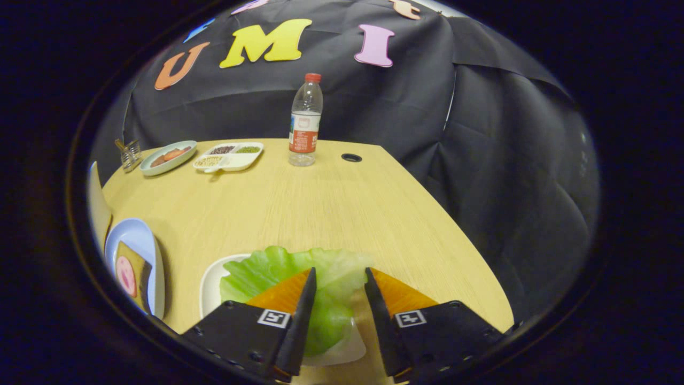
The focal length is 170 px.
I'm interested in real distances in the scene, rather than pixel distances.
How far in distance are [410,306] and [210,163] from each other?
44.8 centimetres

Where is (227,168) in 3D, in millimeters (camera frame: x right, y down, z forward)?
(-258, -68, 303)

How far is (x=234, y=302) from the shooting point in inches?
2.50

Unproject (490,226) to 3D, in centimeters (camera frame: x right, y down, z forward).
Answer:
(58.5, 14.2, 50.6)

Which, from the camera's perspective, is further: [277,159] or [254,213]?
[277,159]

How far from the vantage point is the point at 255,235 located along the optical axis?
0.20 meters

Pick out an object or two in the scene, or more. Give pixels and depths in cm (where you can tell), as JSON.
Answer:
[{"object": "bench", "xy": [331, 208], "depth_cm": 27.1}, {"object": "white tray", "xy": [211, 286]}, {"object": "bottle", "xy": [305, 120], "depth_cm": 31.3}, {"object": "bread plate", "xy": [136, 240]}, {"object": "leafy greens", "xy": [299, 266], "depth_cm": 15.7}]

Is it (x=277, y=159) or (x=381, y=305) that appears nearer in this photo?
(x=381, y=305)

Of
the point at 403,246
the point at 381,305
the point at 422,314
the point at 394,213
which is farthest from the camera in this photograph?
the point at 394,213

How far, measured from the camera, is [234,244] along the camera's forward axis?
173 millimetres

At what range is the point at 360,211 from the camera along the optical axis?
27.6 cm

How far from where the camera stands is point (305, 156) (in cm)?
37.2

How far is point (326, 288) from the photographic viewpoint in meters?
0.14

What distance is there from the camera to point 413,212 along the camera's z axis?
29.5 cm

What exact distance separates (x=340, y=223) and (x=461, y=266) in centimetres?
19.8

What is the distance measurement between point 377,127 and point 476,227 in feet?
2.19

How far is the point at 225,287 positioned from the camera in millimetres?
109

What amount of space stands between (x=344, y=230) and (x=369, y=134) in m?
0.61
